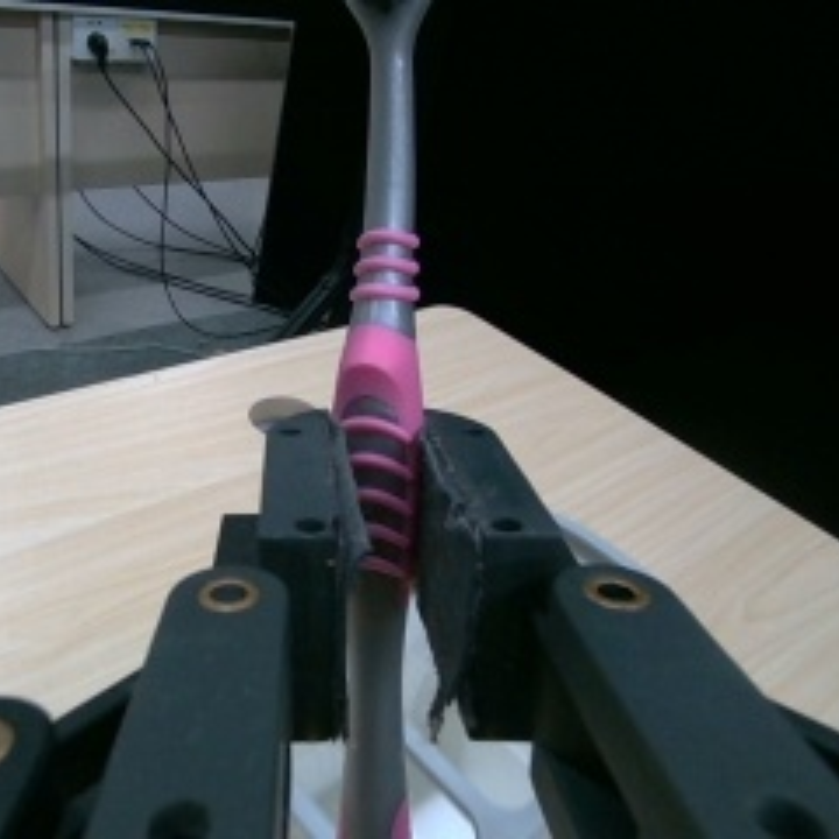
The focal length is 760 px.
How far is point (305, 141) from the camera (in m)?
1.620
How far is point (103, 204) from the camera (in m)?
2.096
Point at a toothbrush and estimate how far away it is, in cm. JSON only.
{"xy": [379, 379], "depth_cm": 10.1}
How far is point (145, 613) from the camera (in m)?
0.352
